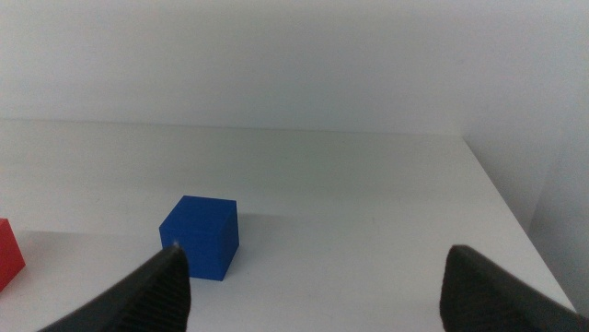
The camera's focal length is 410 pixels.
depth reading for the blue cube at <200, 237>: 0.337 meters
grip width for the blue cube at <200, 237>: 0.073 meters
